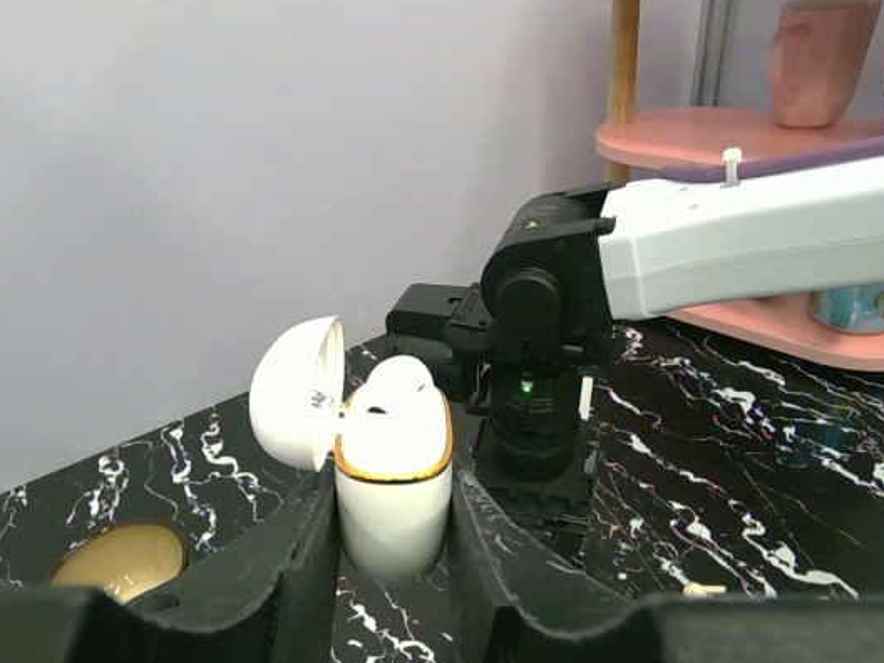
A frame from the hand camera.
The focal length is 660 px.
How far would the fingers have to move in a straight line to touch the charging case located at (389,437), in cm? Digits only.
3.2
